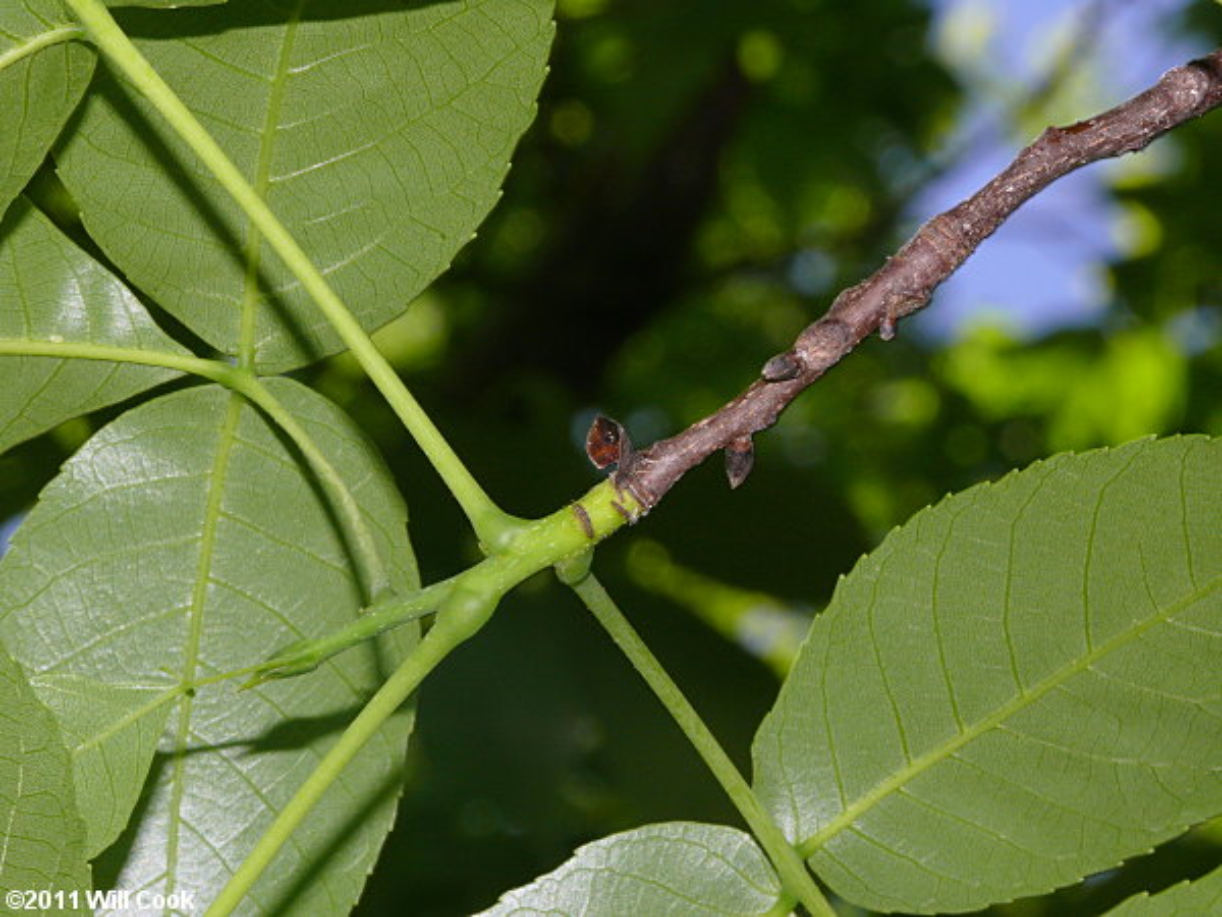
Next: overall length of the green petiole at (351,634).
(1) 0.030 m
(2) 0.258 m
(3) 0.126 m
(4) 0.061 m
(1)
